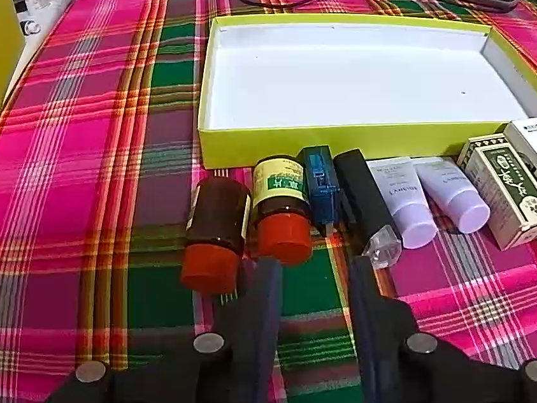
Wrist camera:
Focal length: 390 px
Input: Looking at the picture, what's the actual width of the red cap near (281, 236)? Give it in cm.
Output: 2.7
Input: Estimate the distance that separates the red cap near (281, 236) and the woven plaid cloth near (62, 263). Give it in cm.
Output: 13.6
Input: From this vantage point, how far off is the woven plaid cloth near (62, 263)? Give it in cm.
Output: 19.3
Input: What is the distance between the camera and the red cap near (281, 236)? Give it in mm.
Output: 190
